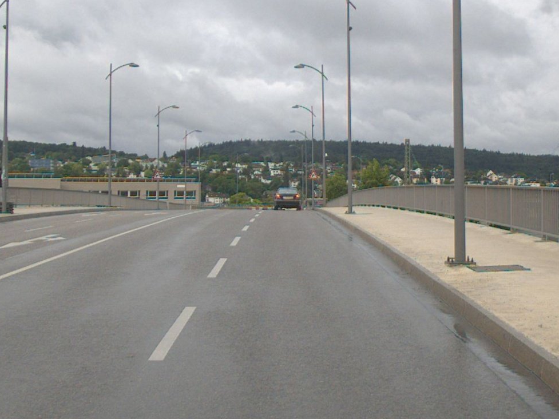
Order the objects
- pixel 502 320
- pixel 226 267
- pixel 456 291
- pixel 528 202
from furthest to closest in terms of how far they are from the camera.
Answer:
pixel 528 202, pixel 226 267, pixel 456 291, pixel 502 320

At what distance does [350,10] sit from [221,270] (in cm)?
2469

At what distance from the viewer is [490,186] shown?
22.2m

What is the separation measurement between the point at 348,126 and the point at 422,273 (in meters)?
23.3

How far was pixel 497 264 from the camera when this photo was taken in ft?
39.2

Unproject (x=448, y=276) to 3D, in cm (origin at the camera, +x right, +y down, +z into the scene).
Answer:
(208, 78, 1133)

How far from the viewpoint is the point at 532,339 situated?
7187 mm

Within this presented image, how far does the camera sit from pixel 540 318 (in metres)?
7.28

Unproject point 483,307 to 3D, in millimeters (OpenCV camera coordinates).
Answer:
(2035, 930, 9211)

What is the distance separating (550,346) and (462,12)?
7821 mm

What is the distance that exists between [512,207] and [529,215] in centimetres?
139

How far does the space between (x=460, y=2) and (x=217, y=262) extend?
5335 millimetres

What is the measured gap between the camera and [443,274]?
38.1ft

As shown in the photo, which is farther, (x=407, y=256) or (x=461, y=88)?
(x=407, y=256)

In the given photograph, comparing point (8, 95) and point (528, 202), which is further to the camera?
point (8, 95)

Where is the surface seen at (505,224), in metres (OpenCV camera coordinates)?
(5.16, 0.32, 20.97)

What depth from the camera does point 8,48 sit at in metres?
36.2

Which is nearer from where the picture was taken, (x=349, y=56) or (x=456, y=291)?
(x=456, y=291)

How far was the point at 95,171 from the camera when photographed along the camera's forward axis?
58347mm

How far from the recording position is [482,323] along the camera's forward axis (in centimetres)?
798

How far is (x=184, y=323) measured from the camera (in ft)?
26.1

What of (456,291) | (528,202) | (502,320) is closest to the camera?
(502,320)

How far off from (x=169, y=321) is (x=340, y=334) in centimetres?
154
